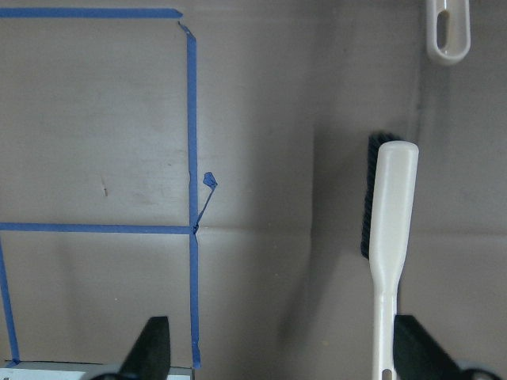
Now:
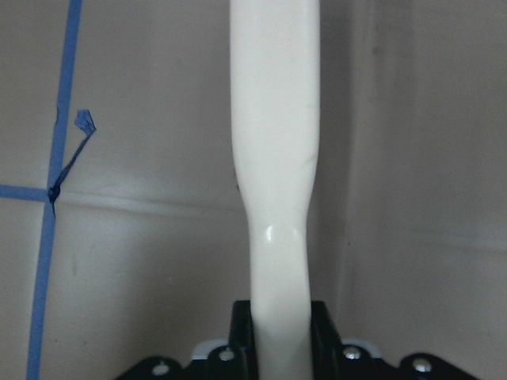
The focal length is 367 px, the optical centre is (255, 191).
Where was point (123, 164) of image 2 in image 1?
[239, 205]
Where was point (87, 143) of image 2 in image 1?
[213, 194]
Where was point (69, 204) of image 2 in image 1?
[206, 233]
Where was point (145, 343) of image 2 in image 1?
[265, 313]
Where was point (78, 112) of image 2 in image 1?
[204, 174]
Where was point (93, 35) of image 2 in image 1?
[207, 117]
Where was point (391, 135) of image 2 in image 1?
[429, 169]
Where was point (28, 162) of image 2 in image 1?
[175, 210]
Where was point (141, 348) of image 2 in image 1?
[263, 316]
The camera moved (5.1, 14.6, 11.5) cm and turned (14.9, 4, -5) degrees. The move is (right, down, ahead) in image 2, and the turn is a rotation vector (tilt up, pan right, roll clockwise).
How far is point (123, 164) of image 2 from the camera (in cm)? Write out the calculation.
Same point in image 1: (239, 205)
Lens distortion: small
Without the rotation = (239, 205) rotated by (-14.9, -4, 5) degrees = (206, 301)
Parallax in y = 301 - 164 = 137 px
Pixels from centre = 301 - 191 = 110 px
Depth = (focal length * move down - pixels from centre * move ahead) / parallax = (367 * 14.6 - 110 * 11.5) / 137 = (5358.2 - 1265) / 137 = 4093.2 / 137 = 29.9 cm
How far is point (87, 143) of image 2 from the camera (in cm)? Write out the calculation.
Same point in image 1: (213, 194)
Lens distortion: small
Without the rotation = (213, 194) rotated by (-14.9, -4, 5) degrees = (180, 287)
Parallax in y = 287 - 143 = 144 px
Pixels from centre = 287 - 191 = 96 px
Depth = (focal length * move down - pixels from centre * move ahead) / parallax = (367 * 14.6 - 96 * 11.5) / 144 = (5358.2 - 1104) / 144 = 4254.2 / 144 = 29.5 cm
